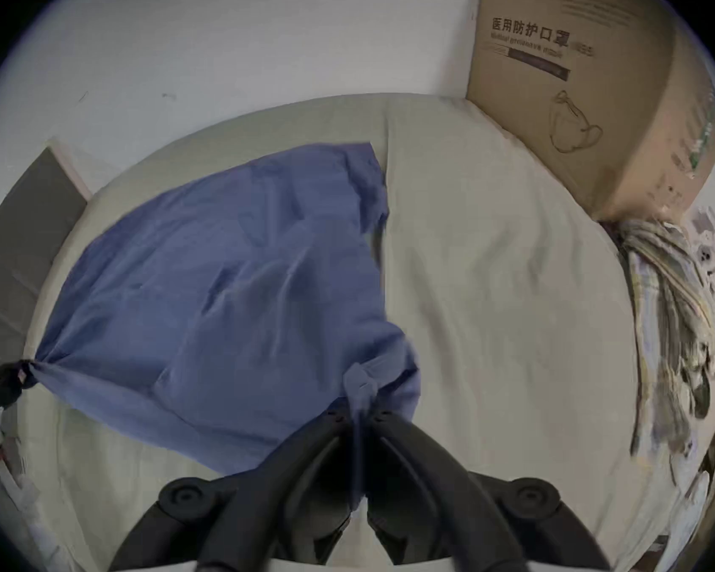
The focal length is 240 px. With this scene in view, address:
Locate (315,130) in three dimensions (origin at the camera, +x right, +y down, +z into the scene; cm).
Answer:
(-8.3, -30.7, 40.7)

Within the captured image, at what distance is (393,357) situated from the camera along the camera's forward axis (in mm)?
160

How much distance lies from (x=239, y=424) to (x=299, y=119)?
1.897 feet

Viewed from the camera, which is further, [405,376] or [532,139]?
[532,139]

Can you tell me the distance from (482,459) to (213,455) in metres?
0.20

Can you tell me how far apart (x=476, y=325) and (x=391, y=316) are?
74 mm

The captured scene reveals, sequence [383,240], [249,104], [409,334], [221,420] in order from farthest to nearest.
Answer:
[249,104] > [383,240] > [409,334] > [221,420]

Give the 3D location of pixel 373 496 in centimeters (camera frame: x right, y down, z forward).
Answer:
(0.6, 8.3, 7.1)

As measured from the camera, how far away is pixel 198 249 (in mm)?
234

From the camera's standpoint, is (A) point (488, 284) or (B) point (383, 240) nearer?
(A) point (488, 284)

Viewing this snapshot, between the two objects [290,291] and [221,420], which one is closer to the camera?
[221,420]

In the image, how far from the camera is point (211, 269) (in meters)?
0.21

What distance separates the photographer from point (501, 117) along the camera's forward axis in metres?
0.45

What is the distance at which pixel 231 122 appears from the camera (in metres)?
0.53

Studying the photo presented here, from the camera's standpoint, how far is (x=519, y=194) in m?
0.28

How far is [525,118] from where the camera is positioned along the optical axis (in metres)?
0.38

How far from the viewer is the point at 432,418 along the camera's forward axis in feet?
0.49

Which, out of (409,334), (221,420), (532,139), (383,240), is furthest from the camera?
(532,139)

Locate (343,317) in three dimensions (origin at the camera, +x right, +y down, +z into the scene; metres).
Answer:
(-0.010, 0.023, 0.176)

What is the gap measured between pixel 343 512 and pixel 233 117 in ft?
2.84

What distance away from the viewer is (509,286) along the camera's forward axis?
205 mm

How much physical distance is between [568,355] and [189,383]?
33.4 centimetres

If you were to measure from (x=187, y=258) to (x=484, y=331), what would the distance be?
31.2 cm
